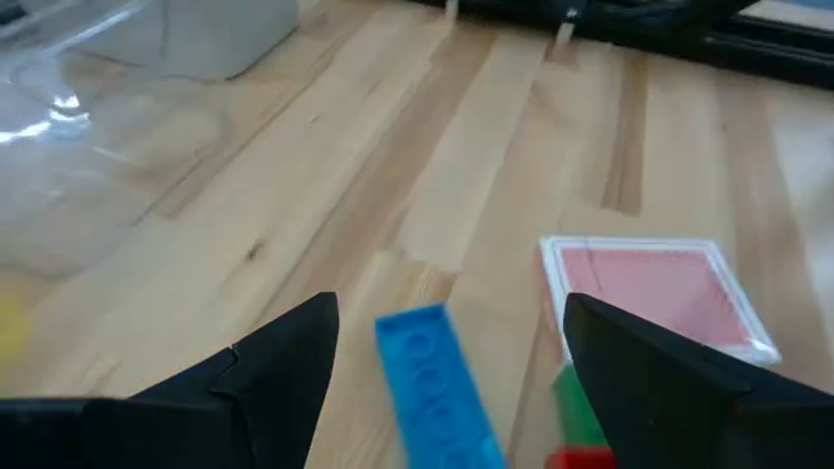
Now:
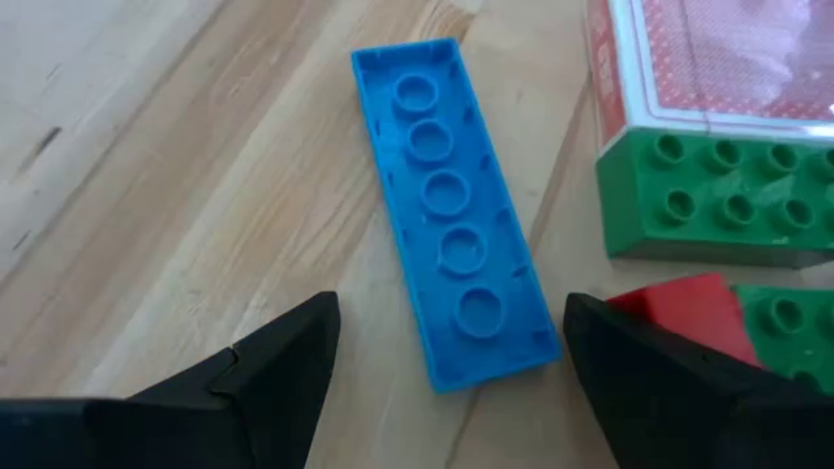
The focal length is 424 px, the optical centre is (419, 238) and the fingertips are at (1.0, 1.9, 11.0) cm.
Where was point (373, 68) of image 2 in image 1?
[388, 328]
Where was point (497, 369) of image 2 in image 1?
out of view
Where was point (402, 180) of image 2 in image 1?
[411, 413]
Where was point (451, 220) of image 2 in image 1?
[448, 446]
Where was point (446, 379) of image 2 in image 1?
out of view
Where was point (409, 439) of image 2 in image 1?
out of view
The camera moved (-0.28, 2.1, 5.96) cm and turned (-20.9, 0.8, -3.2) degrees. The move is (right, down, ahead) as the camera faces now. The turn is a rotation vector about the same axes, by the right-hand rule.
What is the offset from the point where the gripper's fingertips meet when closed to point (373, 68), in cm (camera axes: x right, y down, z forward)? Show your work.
In image 1: (388, 328)
Lens distortion: small
With the camera's turn undone = (388, 328) rotated by (20.9, -0.8, 3.2) degrees = (382, 170)
Shift in y = 170 - 68 = 102 px
Pixels from centre = 170 - 238 = -68 px
Depth = (focal length × move down - pixels from centre × move ahead) / shift = (424 × 2.1 - (-68) × 5.96) / 102 = (890.4 - (-405.28)) / 102 = 1295.68 / 102 = 12.7 cm
Right of the camera = (x - centre x) × depth / focal length = (373 - 419) × 12.7 / 424 = -1.4 cm
Down from the camera = (y - centre y) × depth / focal length = (68 - 238) × 12.7 / 424 = -5.1 cm
From the fingertips = (right, down, depth) - fingertips = (-1.4, -5.1, 12.7) - (1.0, 1.9, 11.0) = (-2.4, -7.0, 1.7) cm
Between the fingers? no
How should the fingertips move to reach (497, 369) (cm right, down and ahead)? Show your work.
In image 1: out of view, so can't triangulate
Depth by eye ≈ 10.0 cm
Right of the camera = (x - centre x) × depth / focal length = (497 - 419) × 10.0 / 424 = 1.8 cm
Down from the camera = (y - centre y) × depth / focal length = (369 - 238) × 10.0 / 424 = 3.1 cm
From the fingertips = (right, down, depth) - fingertips = (1.8, 3.1, 10.0) - (1.0, 1.9, 11.0) = (0.8, 1.2, -1.0) cm
Between the fingers? yes
